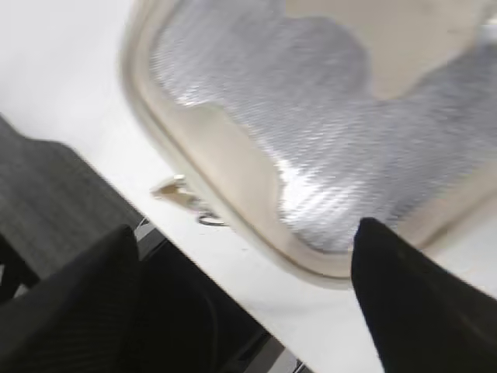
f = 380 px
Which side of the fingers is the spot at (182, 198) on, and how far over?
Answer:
Left: 4.8 centimetres
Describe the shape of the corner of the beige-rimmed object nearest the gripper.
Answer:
Rounded
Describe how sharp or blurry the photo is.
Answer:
The photo is blurry overall, with little fine detail visible.
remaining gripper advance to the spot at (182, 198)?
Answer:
Roughly 17.3 centimetres
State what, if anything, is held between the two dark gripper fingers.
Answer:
Nothing visible
